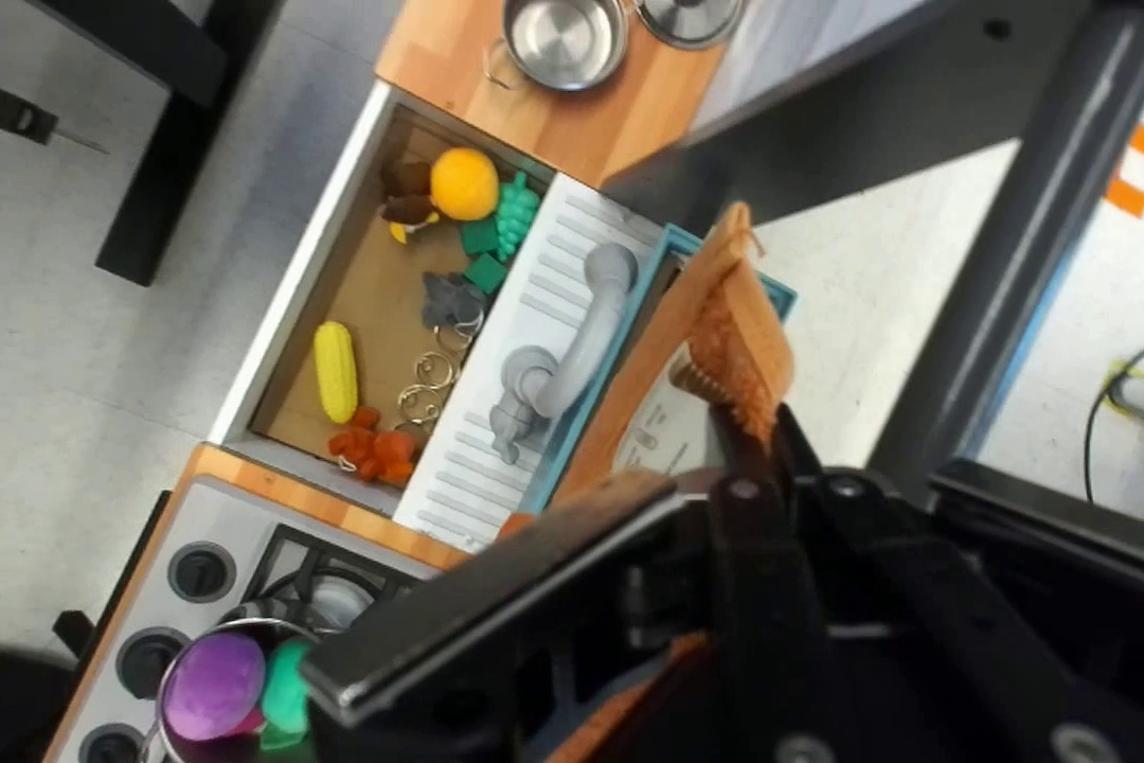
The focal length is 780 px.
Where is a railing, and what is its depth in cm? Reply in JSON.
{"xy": [1029, 243], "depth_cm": 18.0}
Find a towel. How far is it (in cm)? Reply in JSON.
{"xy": [742, 327], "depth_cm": 16.1}
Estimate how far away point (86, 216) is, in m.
1.098
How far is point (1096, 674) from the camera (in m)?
0.104
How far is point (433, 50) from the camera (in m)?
0.595
